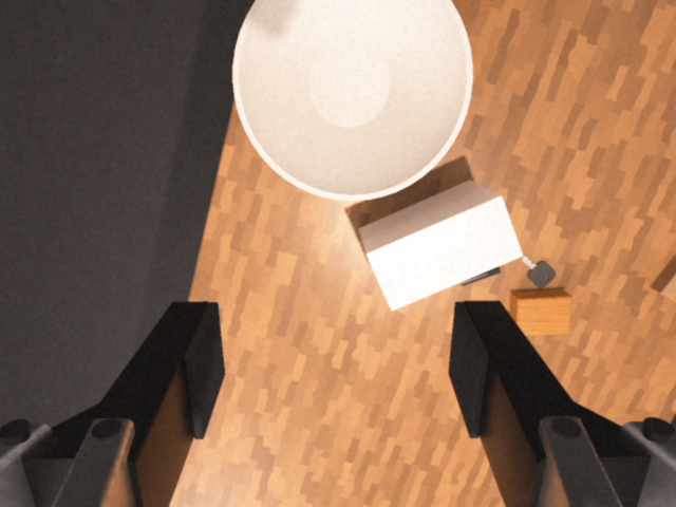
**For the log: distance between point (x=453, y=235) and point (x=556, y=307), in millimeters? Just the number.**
186

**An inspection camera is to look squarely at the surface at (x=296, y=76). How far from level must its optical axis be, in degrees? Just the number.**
46

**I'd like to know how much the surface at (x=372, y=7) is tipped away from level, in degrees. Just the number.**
47

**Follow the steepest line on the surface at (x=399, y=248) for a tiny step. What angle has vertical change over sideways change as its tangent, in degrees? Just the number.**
0

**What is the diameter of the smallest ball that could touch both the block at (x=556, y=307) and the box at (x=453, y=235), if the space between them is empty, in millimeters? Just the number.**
77

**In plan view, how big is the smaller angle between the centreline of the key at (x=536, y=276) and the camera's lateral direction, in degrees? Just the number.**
43

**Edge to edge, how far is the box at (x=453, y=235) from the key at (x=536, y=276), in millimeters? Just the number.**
48

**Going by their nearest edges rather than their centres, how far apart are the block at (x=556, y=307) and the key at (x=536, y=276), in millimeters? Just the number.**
4

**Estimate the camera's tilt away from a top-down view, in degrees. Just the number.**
16

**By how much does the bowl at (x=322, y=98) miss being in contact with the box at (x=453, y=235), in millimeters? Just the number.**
35

